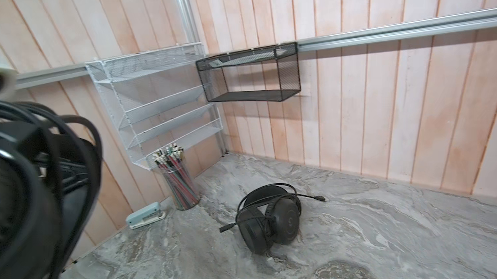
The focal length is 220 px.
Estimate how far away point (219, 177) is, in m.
0.857
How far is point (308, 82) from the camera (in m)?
0.716
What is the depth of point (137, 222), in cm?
68.3
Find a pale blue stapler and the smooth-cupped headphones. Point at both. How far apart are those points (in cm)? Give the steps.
Pale blue stapler: at (144, 214), depth ≈ 68.0 cm
Smooth-cupped headphones: at (270, 224), depth ≈ 48.4 cm
Difference in the image plane ≈ 38.3 cm
Depth difference = 68.0 − 48.4 = 19.6 cm
Distance = √(difference in the image plane² + depth difference²) = √(38.3² + 19.6²) = 43.0 cm
